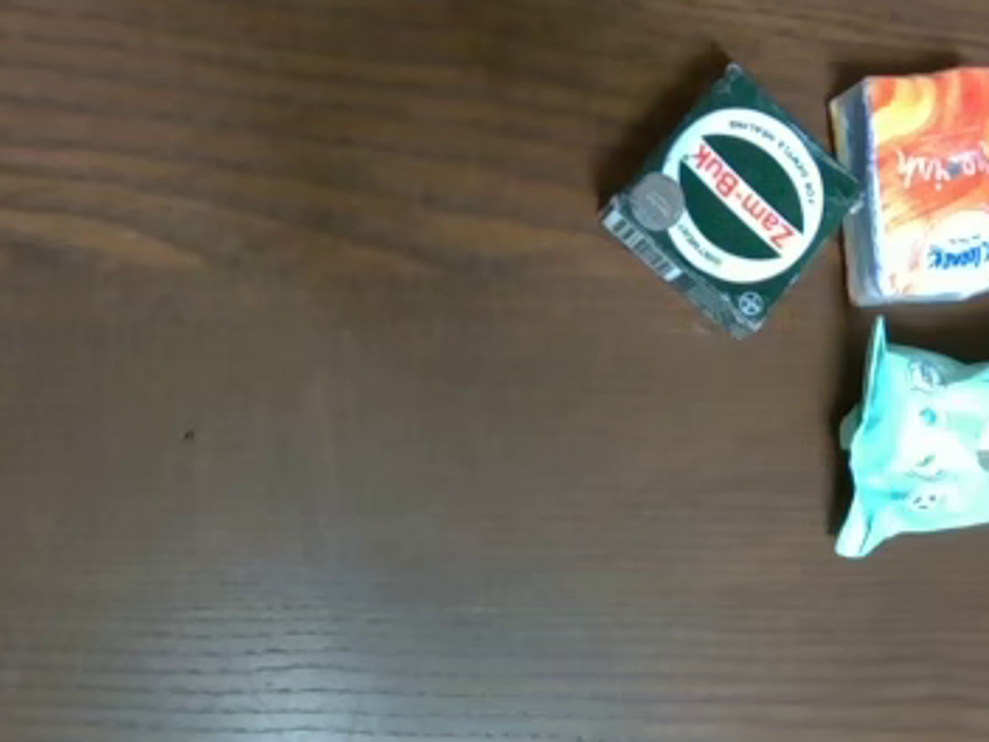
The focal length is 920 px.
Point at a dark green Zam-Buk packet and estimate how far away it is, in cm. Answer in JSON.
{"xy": [740, 198], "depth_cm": 29.7}
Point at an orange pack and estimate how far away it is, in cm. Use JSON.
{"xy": [914, 125], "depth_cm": 29.9}
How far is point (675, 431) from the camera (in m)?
0.323
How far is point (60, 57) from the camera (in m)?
0.285
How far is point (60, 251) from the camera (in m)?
0.289
